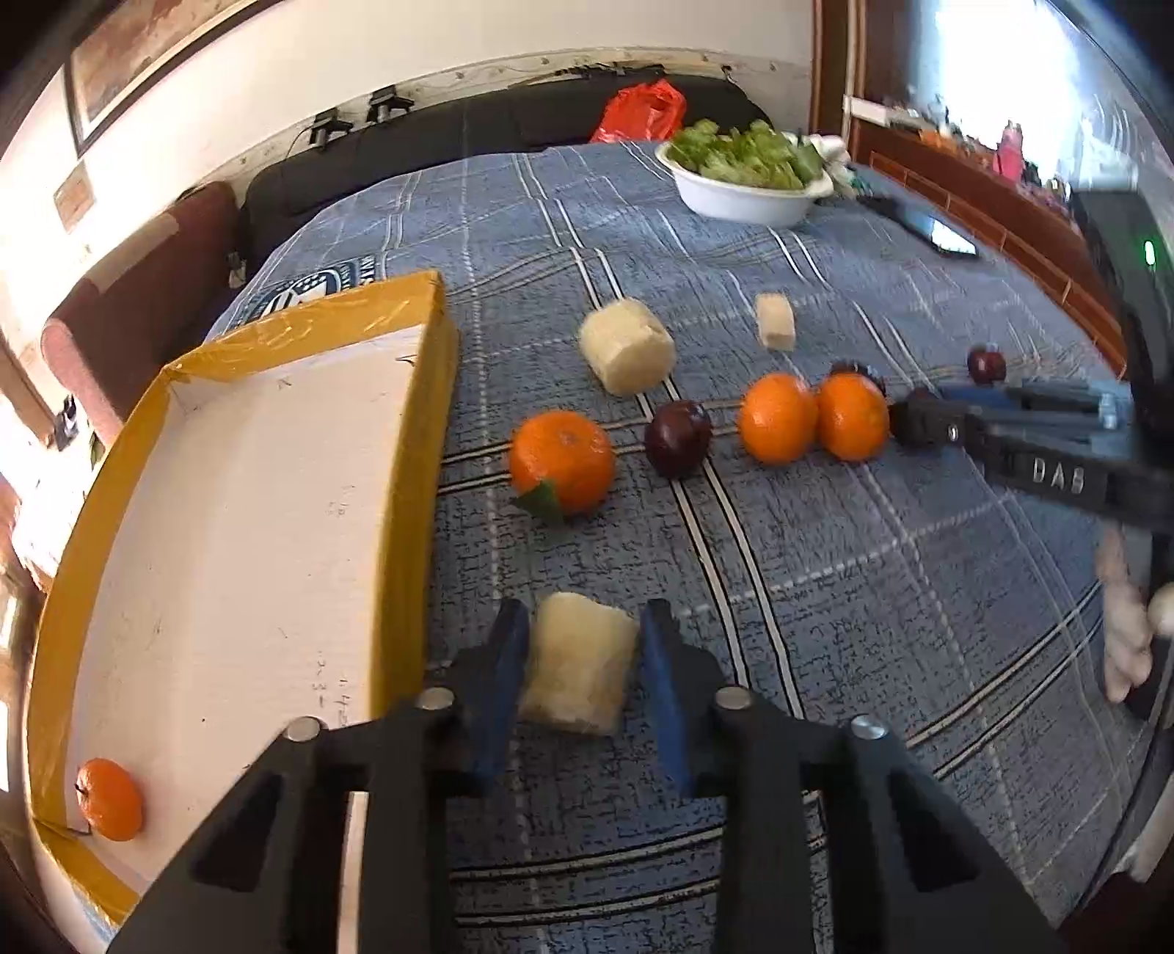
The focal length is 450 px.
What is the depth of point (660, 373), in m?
0.195
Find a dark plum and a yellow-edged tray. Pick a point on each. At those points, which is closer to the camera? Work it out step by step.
Dark plum: at (677, 448), depth ≈ 15.8 cm
Yellow-edged tray: at (412, 470), depth ≈ 13.3 cm
Compare the depths: 13.3 < 15.8
Closer to the camera: yellow-edged tray
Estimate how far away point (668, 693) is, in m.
0.082
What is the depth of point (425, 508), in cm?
14.1
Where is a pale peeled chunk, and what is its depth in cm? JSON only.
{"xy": [578, 672], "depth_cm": 10.1}
